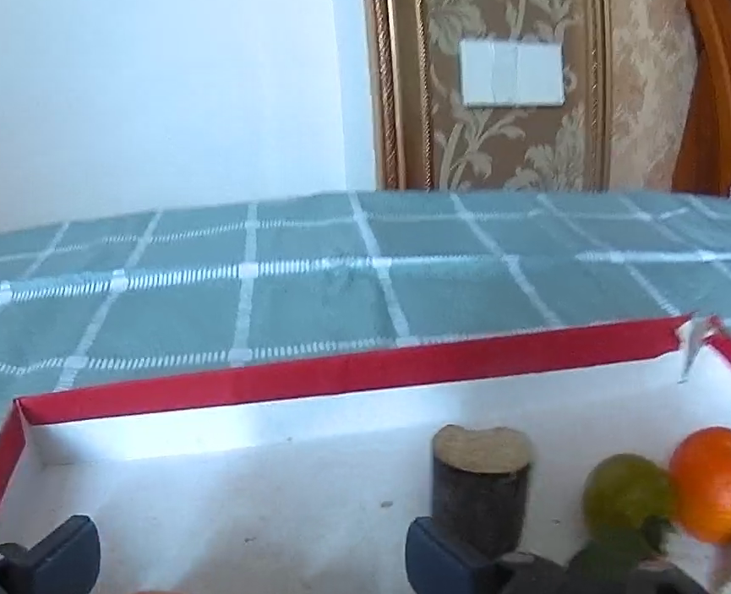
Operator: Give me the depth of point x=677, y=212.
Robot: 0.564 meters
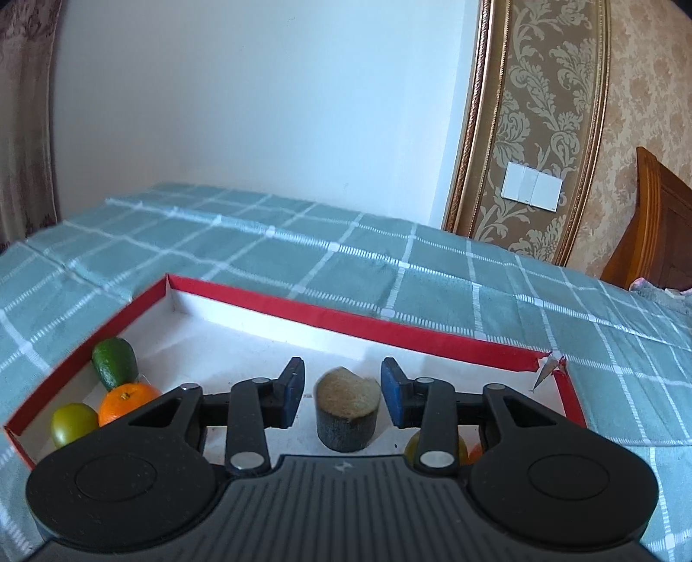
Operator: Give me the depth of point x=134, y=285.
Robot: 0.277 meters
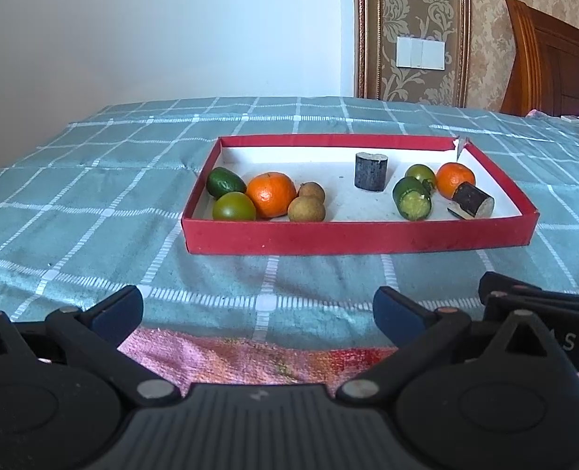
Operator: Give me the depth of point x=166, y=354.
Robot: 0.175 meters
